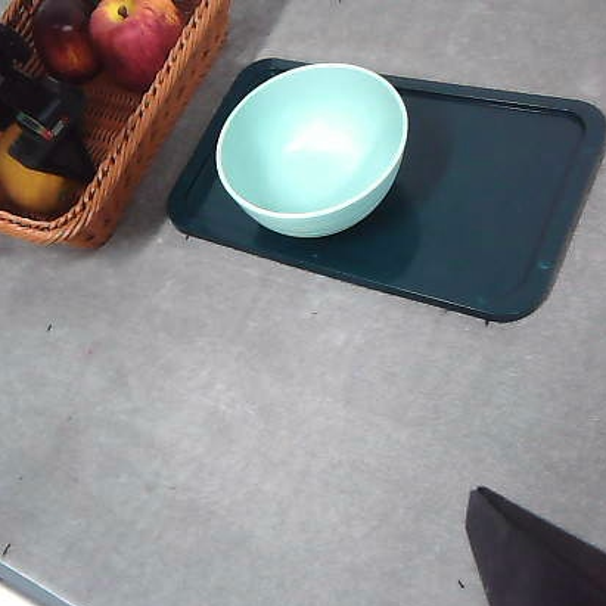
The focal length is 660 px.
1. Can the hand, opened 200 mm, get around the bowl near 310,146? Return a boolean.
true
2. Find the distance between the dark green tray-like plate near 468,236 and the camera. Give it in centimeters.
Somewhere near 42.0 cm.
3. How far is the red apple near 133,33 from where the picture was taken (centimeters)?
Around 49.5 cm.
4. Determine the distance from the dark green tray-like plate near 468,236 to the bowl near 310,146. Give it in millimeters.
My estimate is 128 mm.
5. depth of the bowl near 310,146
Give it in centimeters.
Depth: 47.1 cm.
